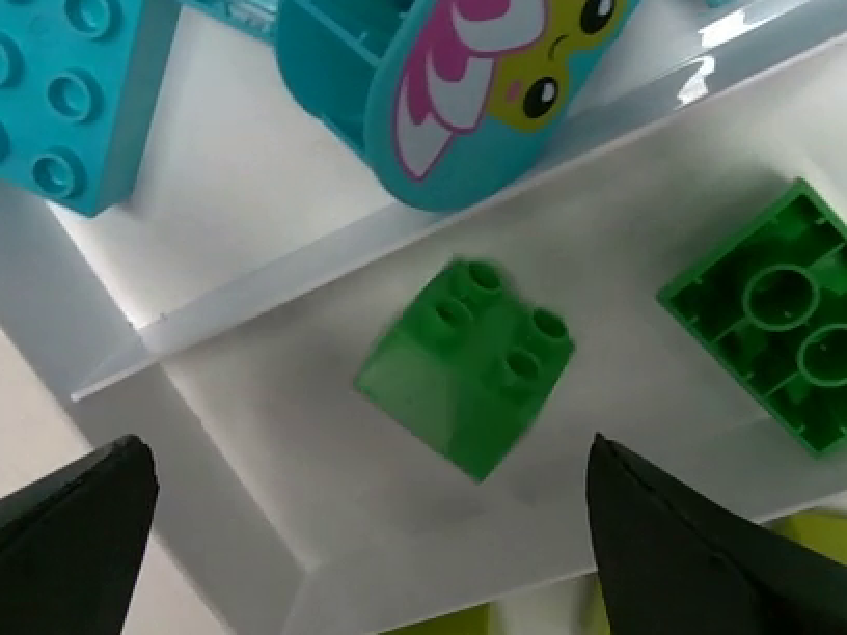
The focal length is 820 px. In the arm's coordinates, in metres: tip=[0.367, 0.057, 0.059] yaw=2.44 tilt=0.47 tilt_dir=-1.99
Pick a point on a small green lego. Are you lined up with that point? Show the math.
Small green lego: pixel (468, 364)
Spot straight below the gripper: (404, 356)
Gap right in the image ≈ 0.017 m
Gap up in the image ≈ 0.016 m
Image right, in the arm's axes = (cos(yaw), sin(yaw)) = (cos(2.44), sin(2.44)) = (-0.764, 0.645)
Image up, in the arm's axes = (-sin(yaw), cos(yaw)) = (-0.645, -0.764)
Move = gap right · image right + gap up · image up = 0.017 · (-0.764, 0.645) + 0.016 · (-0.645, -0.764) = (-0.023, -0.001) m
New position = tip + move = (0.367, 0.057) + (-0.023, -0.001) = (0.344, 0.056) m
Distance to move = √((-0.023)² + (-0.001)²) = 0.023 m
Lined up (within 0.02 m)? 0.023 ≥ 0.02, so no
